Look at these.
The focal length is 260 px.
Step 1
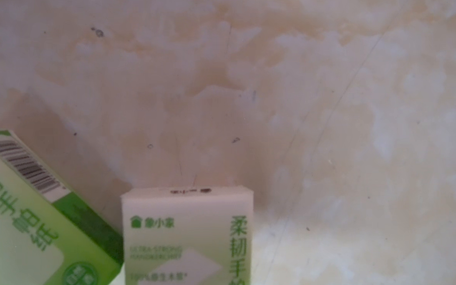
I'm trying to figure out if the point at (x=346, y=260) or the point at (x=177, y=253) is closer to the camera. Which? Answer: The point at (x=177, y=253)
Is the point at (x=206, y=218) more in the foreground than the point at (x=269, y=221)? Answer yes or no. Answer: Yes
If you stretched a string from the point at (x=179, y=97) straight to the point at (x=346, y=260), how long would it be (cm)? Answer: 11.6 cm
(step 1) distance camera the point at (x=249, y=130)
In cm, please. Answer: 12.7 cm
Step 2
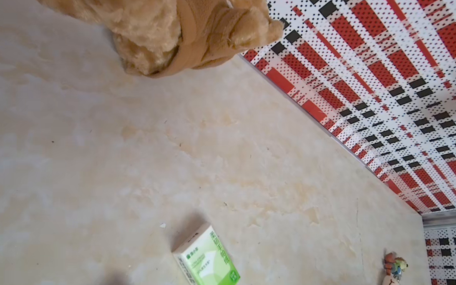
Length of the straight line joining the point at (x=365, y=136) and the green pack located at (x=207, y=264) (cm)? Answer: 55.2 cm
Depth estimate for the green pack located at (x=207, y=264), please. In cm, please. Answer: 27.8 cm
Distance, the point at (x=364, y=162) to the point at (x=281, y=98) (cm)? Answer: 34.4 cm
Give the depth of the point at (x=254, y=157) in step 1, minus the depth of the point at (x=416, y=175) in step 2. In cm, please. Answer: -61.8 cm
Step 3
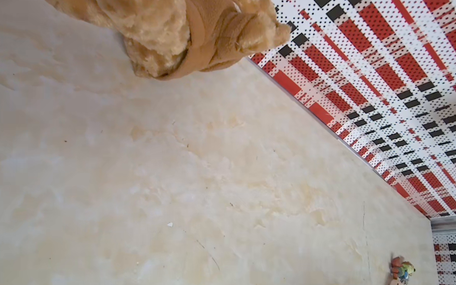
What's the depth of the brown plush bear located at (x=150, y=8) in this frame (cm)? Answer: 19.5 cm
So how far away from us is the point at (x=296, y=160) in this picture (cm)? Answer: 50.1 cm
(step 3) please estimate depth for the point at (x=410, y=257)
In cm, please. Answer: 68.3 cm
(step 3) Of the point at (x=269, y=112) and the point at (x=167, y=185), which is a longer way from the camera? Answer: The point at (x=269, y=112)
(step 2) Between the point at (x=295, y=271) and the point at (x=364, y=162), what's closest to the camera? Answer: The point at (x=295, y=271)
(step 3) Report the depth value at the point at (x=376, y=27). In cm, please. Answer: 46.5 cm
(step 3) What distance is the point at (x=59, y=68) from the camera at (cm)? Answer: 27.6 cm
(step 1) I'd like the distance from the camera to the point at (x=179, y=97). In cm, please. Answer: 12.0 cm
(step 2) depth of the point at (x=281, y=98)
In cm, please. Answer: 54.3 cm
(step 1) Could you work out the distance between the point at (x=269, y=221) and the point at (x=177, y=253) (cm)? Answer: 5.3 cm
